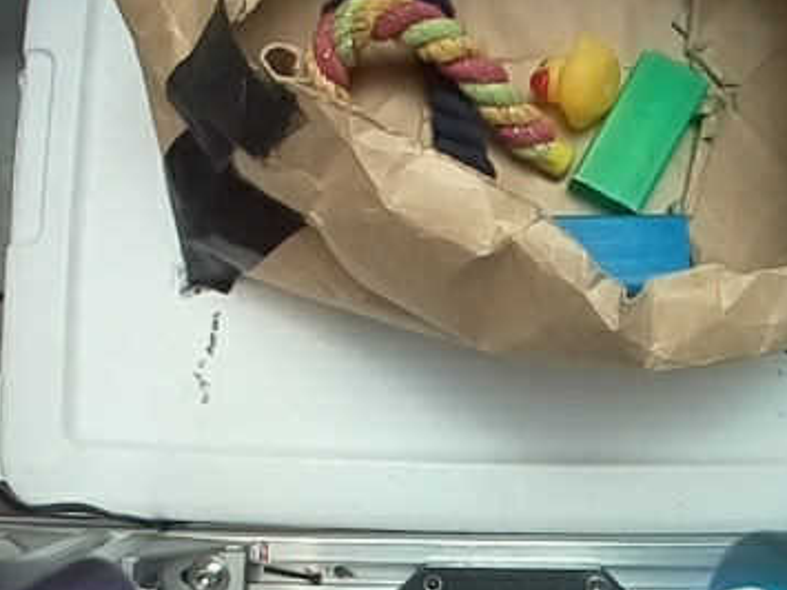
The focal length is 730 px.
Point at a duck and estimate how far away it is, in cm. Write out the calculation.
Position in the image: (579, 80)
Endpoints: (553, 56), (611, 105)
Size in the image = sqrt((611 - 553)**2 + (105 - 56)**2) = 76 px
True size ~ 2.9 cm
Distance from the camera = focal length * true size / size in the image = 730 * 2.9 / 76 = 27.9 cm
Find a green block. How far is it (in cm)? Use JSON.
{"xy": [641, 134], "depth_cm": 27.7}
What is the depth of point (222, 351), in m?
0.29
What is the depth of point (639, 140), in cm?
27.7
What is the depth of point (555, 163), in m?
0.28
